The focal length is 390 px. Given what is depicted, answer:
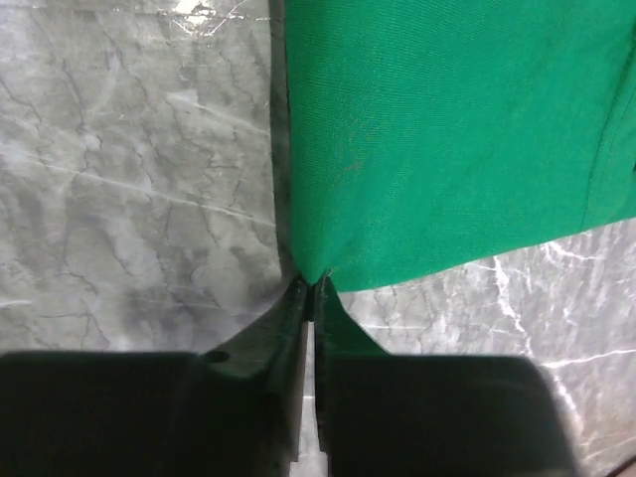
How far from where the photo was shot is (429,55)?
5.03 inches

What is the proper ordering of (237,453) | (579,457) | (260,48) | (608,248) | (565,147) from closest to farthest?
(237,453) → (260,48) → (565,147) → (608,248) → (579,457)

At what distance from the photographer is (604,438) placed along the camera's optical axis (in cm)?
35.4

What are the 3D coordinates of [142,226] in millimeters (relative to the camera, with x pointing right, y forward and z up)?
(-56, 119, 3)

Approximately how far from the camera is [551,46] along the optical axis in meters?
0.15

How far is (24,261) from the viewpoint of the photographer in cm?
10.9

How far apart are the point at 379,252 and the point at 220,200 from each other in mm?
67

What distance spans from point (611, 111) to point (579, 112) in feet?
0.07

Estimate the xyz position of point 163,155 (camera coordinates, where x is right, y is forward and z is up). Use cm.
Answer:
(-4.8, 11.5, 2.4)

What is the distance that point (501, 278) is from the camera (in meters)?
0.20

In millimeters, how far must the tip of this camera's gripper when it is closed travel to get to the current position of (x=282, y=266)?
13

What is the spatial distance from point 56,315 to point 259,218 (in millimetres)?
69

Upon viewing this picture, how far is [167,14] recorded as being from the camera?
10.3 centimetres

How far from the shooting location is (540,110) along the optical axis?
163 millimetres

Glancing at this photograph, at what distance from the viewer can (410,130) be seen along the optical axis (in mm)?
139

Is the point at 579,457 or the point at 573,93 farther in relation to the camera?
the point at 579,457

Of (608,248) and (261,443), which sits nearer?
(261,443)

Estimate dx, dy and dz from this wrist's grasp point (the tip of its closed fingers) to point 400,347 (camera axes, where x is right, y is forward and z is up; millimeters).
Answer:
(42, 40, -35)

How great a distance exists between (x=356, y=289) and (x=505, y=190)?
81 millimetres

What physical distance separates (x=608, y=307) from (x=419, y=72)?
0.24m

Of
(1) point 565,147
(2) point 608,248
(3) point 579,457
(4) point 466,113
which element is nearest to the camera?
(4) point 466,113

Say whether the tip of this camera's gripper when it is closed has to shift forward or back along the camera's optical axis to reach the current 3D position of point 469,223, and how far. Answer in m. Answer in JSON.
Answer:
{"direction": "forward", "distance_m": 0.024}

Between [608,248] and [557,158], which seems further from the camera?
[608,248]

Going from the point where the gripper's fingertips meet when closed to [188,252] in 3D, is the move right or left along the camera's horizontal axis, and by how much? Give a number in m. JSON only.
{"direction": "left", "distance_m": 0.040}

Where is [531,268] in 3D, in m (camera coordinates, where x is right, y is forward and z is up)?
(0.113, 0.213, -0.018)

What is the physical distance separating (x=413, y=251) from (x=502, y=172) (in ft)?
0.17

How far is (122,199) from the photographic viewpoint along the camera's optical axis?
114 mm
